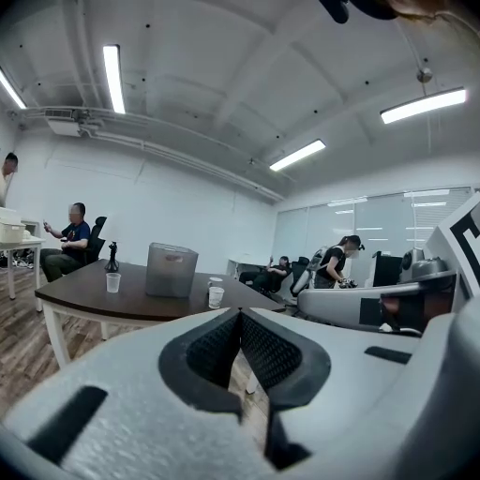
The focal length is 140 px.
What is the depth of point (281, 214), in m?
4.050
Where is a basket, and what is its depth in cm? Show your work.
Position in the image: (171, 270)
Endpoints: (146, 268), (193, 273)
Apparent size = √((193 - 146)² + (273 - 268)²) = 47 px
Physical size ≈ 22.3 cm
Depth = focal length · physical size / apparent size = 140 · 22.3 / 47 = 66.4 cm
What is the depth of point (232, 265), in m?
3.814
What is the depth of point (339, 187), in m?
2.577
